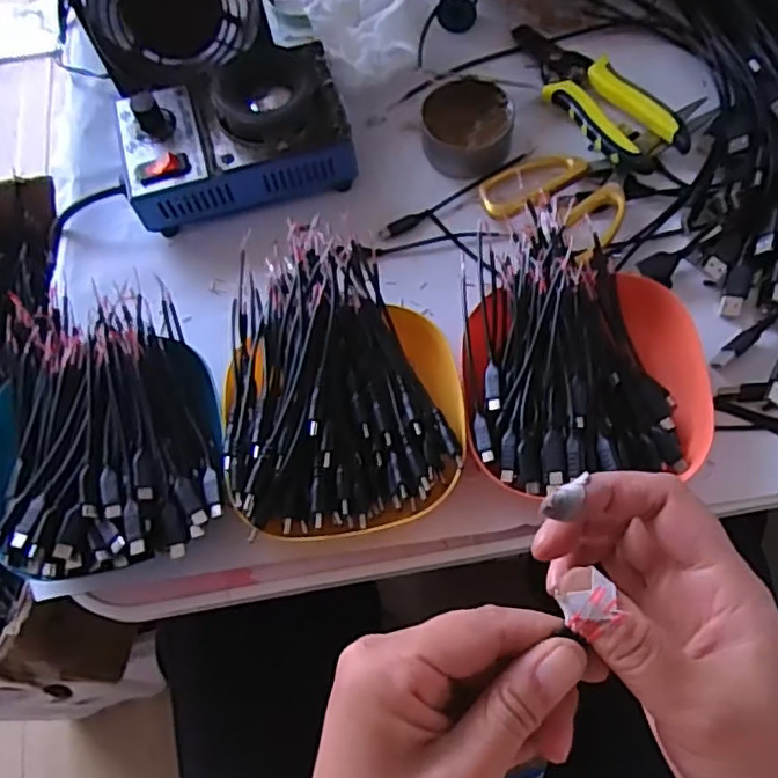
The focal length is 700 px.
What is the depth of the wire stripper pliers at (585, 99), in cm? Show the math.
Edge pixels: (514, 29), (683, 153)
True size across the view ≈ 14.9 cm
Size in pixels = √((683 − 514)² + (153 − 29)²) = 210 px
Distance = focal length × true size / size in pixels = 700 × 14.9 / 210 = 49.7 cm
